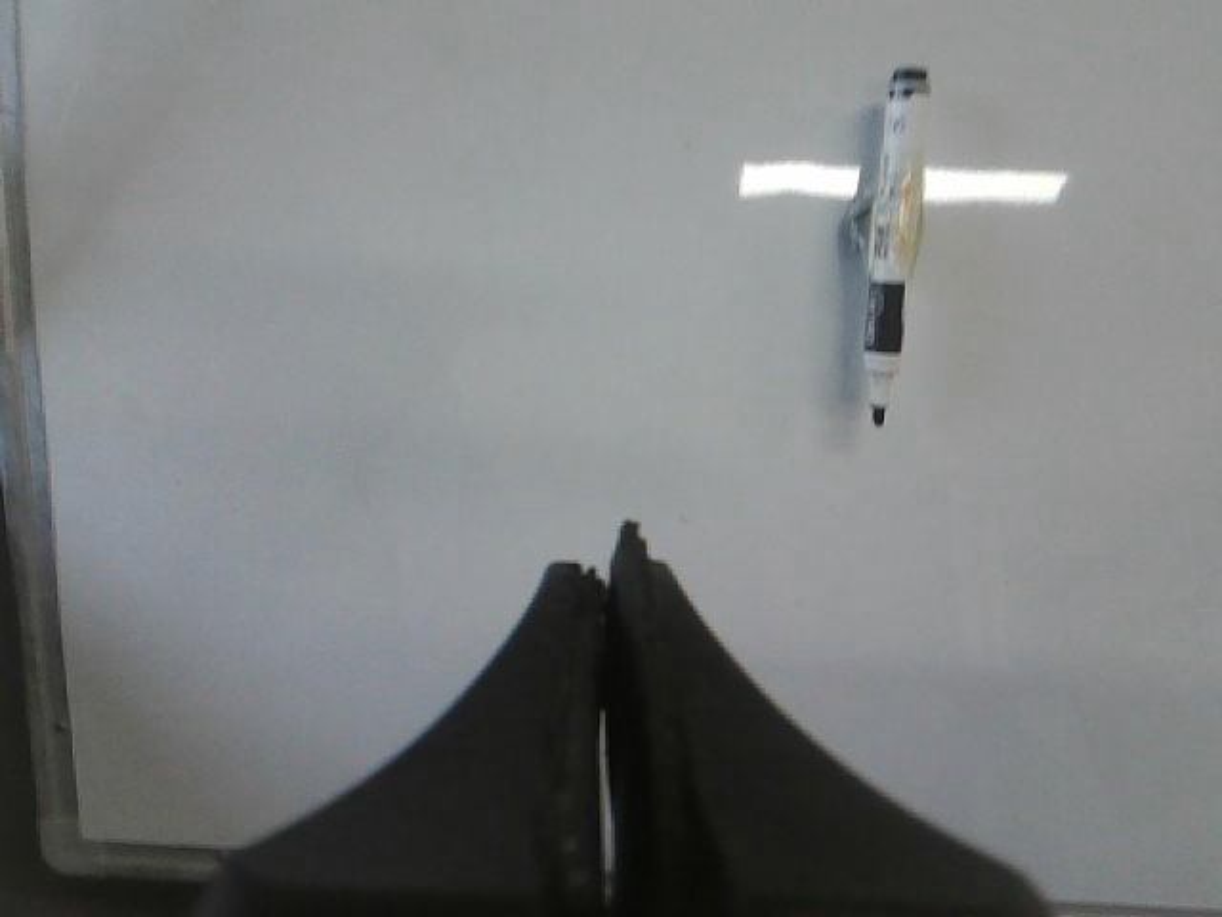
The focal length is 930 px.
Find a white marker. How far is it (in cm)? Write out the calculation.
Location: (902, 163)
Endpoints: (873, 420), (912, 67)
Span in pixels = sqrt((912 - 873)**2 + (420 - 67)**2) = 355 px
True span ~ 13.5 cm
Distance from the camera = focal length * true span / span in pixels = 930 * 13.5 / 355 = 35.4 cm
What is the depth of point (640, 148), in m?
0.378
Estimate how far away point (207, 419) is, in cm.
40.7
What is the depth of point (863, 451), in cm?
39.7
